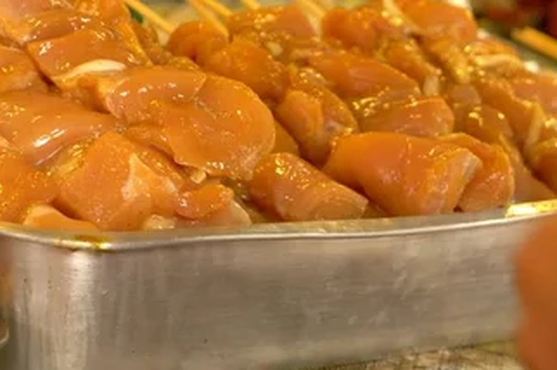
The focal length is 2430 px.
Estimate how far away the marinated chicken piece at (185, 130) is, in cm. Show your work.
Edge pixels: (97, 83), (274, 146)
Real size ≈ 7.1 cm
Apparent size = sqrt((274 - 97)^2 + (146 - 83)^2) = 188 px
Depth = focal length * real size / apparent size = 2430 * 7.1 / 188 = 91.8 cm
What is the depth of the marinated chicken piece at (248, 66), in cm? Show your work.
Edge pixels: (198, 55), (279, 99)
Real size ≈ 3.7 cm
Apparent size = sqrt((279 - 198)^2 + (99 - 55)^2) = 92 px
Depth = focal length * real size / apparent size = 2430 * 3.7 / 92 = 97.7 cm
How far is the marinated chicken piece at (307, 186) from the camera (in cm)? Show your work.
Edge pixels: (263, 160), (360, 218)
Real size ≈ 4.2 cm
Apparent size = sqrt((360 - 263)^2 + (218 - 160)^2) = 113 px
Depth = focal length * real size / apparent size = 2430 * 4.2 / 113 = 90.3 cm
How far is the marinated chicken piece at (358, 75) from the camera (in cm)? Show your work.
Edge pixels: (309, 60), (420, 94)
Real size ≈ 4.8 cm
Apparent size = sqrt((420 - 309)^2 + (94 - 60)^2) = 116 px
Depth = focal length * real size / apparent size = 2430 * 4.8 / 116 = 100.6 cm
